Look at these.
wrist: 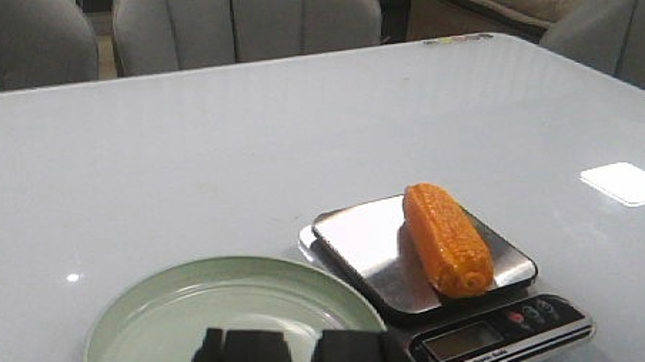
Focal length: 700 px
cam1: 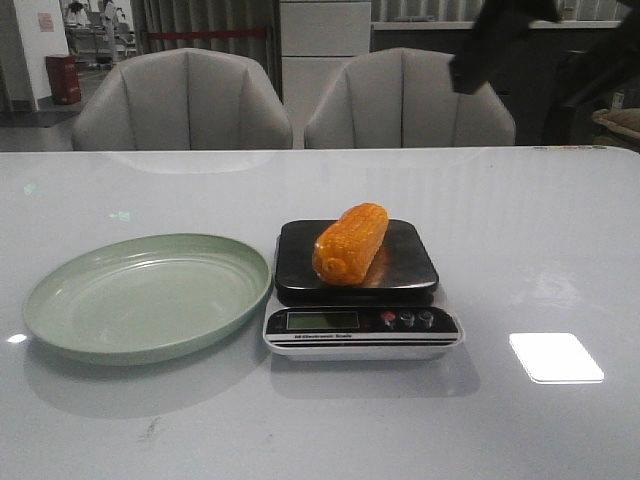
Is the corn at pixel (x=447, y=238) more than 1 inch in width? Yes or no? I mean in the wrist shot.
Yes
